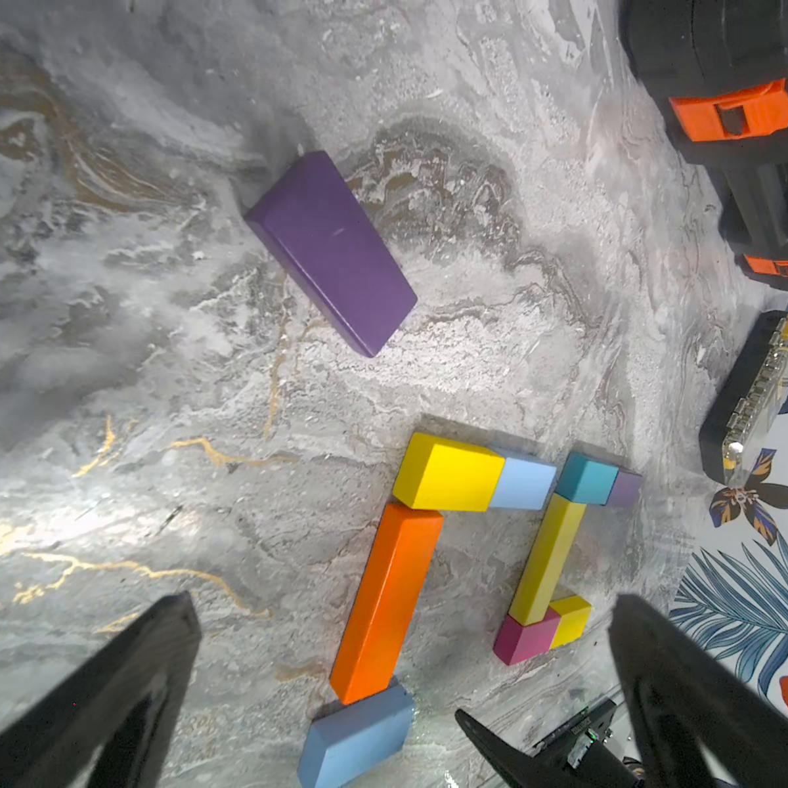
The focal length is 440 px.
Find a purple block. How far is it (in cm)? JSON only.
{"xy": [309, 220], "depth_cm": 13.1}
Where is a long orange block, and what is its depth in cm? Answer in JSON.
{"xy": [410, 529], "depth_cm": 20.1}
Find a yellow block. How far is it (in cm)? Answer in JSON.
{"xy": [449, 471], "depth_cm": 20.6}
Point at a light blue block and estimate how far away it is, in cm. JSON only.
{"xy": [357, 737], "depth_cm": 22.2}
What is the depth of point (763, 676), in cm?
63.0
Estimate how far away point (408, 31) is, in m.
0.151
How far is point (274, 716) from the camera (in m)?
0.198
